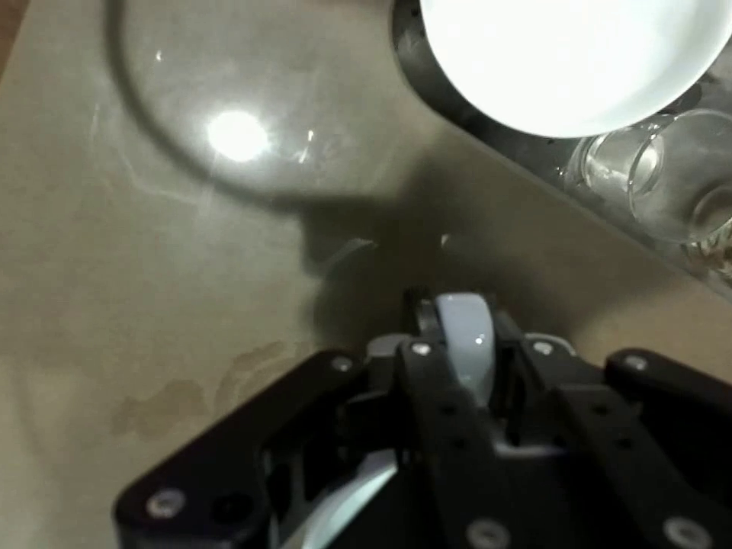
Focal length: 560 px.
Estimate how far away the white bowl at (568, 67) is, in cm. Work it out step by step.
Actual span ≈ 13.2 cm
Opposite edges: (443, 69), (707, 69)
Apparent span = 707 - 443 = 264 px
Depth = focal length · actual span / apparent span = 560 · 13.2 / 264 = 28.0 cm
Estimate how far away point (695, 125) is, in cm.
32.4
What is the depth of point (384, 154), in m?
0.192
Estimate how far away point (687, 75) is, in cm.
28.5
